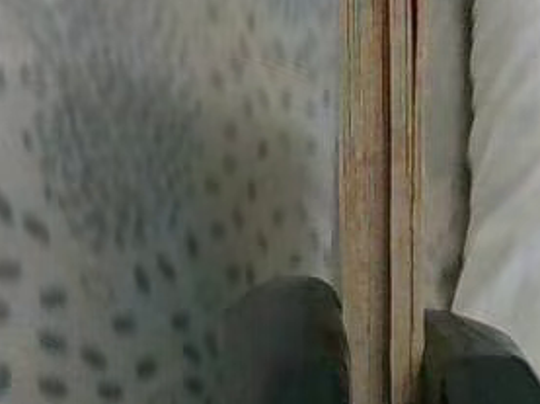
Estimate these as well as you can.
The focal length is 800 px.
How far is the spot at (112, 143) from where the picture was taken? 0.222 m
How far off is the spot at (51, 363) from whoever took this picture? 0.183 m
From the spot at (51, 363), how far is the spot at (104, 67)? 0.088 m
